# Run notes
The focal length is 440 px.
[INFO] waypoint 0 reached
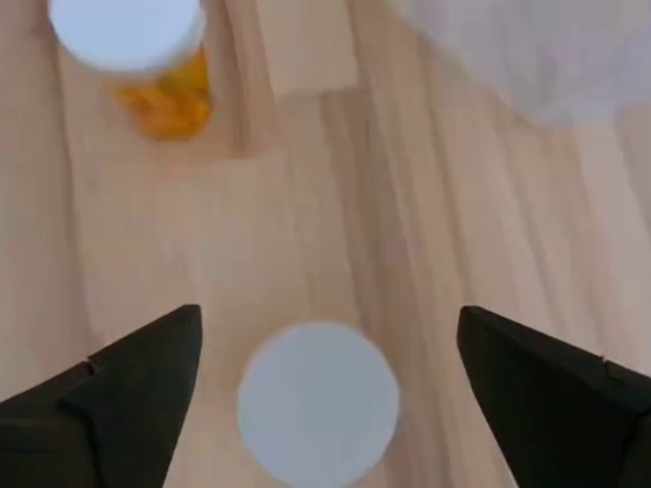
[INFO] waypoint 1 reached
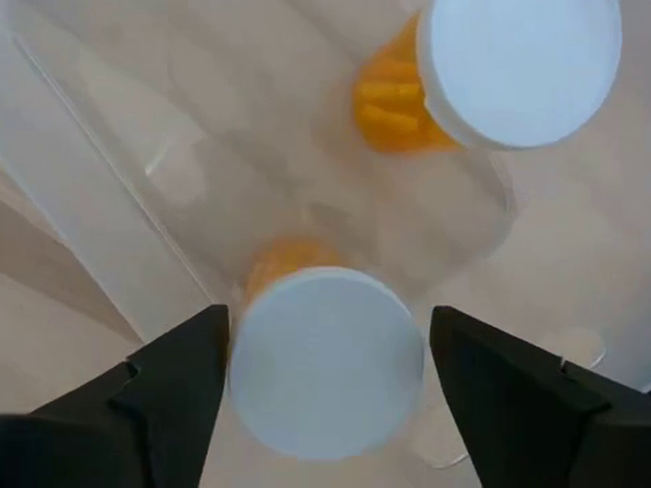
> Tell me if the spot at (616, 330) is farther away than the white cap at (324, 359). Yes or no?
yes
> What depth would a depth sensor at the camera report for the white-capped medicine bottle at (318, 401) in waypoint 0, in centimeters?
I'd estimate 12.2 centimeters.
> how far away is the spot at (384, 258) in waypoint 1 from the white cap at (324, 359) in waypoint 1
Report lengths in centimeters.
approx 8.0 centimeters
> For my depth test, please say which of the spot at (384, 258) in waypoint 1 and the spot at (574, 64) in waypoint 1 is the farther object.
The spot at (384, 258) in waypoint 1 is more distant.
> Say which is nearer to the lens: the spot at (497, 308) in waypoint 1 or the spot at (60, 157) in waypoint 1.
the spot at (60, 157) in waypoint 1
